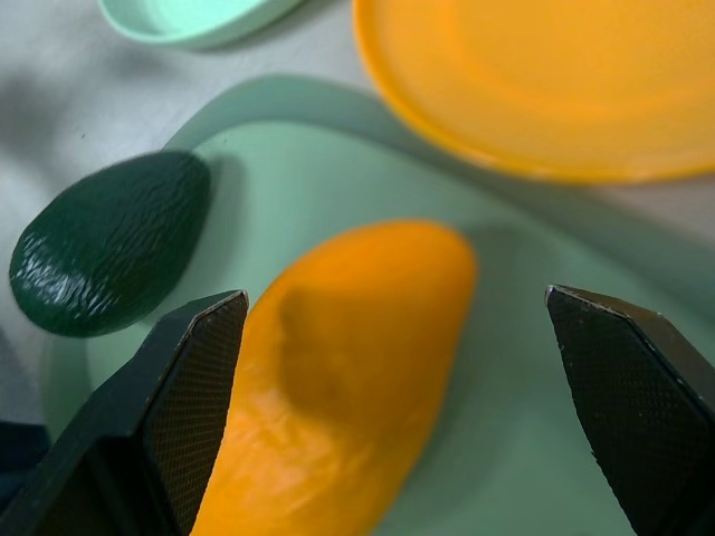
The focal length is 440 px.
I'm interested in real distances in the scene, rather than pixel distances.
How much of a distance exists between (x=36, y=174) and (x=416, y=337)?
281 millimetres

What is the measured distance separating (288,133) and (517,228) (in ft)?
0.35

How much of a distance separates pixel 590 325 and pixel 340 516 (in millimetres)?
69

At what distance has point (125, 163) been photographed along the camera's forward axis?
187 mm

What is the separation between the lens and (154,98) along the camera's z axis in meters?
0.25

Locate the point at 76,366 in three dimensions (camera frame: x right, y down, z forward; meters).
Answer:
(-0.135, 0.049, 0.214)

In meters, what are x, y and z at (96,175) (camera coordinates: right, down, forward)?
(-0.107, -0.038, 0.184)

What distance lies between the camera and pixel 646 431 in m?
0.07

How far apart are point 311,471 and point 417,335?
40 millimetres

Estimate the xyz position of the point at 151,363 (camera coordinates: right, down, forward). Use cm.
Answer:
(-3.0, 1.4, 6.5)

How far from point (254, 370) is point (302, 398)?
14 millimetres

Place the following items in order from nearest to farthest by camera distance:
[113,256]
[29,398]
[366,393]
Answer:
[366,393], [113,256], [29,398]

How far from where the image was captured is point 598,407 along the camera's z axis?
79 mm

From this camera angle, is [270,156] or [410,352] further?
[270,156]

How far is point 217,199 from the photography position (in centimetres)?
20.4

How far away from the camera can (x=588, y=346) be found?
0.272ft

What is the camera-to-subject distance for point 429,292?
4.31 inches

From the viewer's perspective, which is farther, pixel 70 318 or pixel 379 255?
pixel 70 318

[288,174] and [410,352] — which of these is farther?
[288,174]

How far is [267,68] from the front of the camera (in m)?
0.22

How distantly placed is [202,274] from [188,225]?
24mm

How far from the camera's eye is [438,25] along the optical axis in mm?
180

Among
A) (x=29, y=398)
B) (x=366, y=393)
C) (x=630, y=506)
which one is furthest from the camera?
(x=29, y=398)
